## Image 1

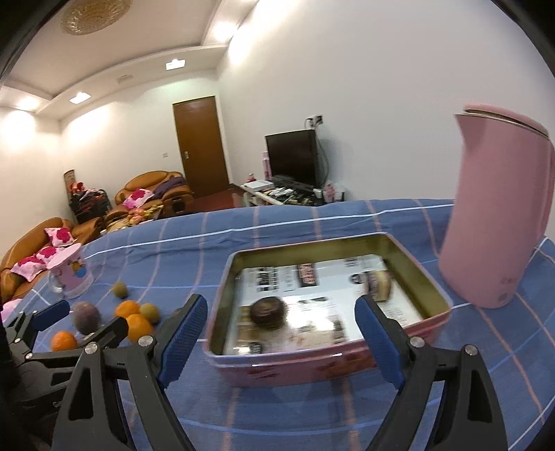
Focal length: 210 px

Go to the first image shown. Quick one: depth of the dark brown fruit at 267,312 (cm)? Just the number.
19
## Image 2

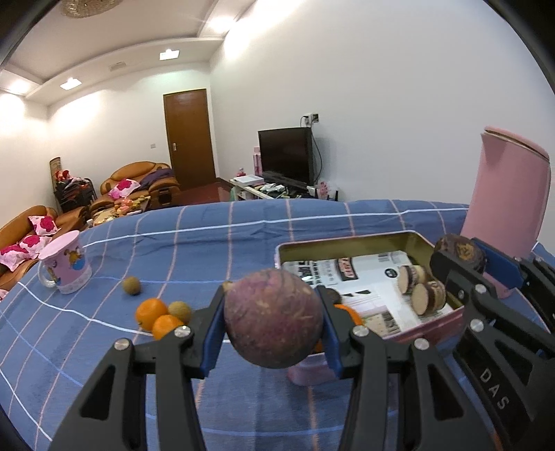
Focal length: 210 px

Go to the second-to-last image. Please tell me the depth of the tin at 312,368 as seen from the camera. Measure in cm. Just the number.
13
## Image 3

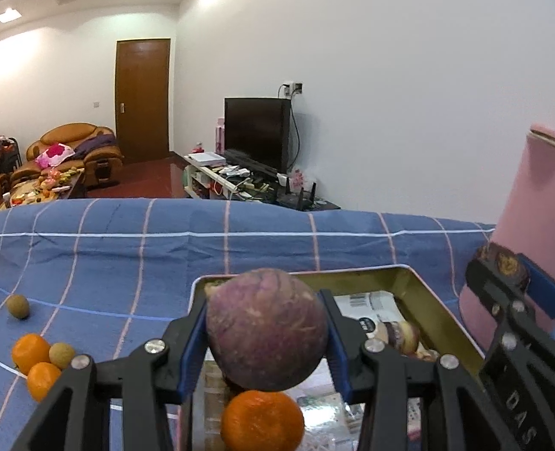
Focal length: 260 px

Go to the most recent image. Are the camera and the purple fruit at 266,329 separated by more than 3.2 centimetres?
Yes.
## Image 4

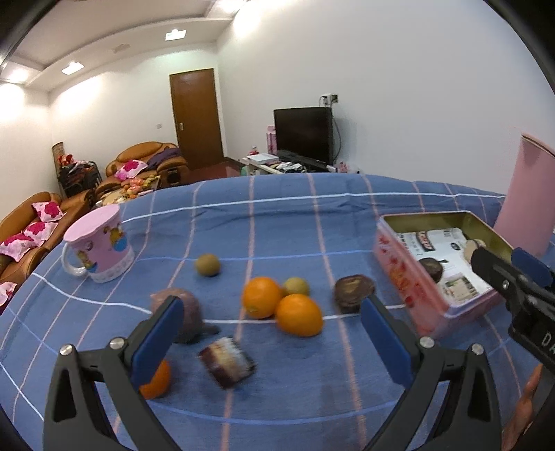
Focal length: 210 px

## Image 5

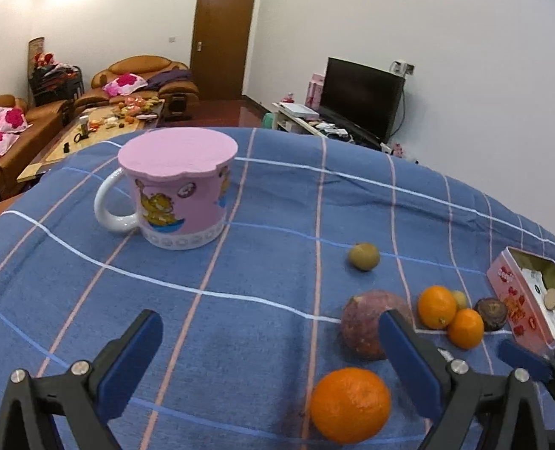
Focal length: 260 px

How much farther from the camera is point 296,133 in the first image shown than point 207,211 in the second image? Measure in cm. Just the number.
118
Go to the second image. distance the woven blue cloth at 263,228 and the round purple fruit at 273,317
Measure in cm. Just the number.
23
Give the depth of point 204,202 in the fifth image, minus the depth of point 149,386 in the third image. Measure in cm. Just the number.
14
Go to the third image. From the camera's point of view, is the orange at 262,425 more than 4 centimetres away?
Yes.
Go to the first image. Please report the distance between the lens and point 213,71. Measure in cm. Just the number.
331
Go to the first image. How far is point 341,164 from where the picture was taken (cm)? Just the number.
142
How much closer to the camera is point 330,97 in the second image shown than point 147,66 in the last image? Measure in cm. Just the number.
148
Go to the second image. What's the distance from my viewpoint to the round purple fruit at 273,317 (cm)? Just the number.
8
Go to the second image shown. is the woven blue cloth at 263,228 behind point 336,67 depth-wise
No.
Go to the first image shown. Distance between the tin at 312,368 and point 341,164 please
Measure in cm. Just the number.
150
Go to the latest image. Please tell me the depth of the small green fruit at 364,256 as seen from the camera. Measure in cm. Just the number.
22
